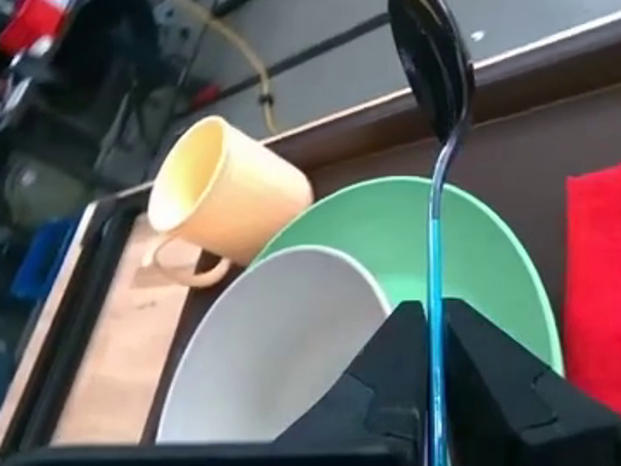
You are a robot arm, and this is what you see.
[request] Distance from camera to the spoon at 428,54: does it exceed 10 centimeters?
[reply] Yes.
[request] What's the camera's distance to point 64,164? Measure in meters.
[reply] About 3.082 meters.
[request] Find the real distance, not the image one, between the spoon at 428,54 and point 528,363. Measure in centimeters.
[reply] About 9.1 centimeters.
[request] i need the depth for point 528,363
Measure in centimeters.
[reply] About 7.2 centimeters.
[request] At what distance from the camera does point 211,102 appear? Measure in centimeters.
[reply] About 290.8 centimeters.
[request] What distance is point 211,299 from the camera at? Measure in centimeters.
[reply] About 45.8 centimeters.
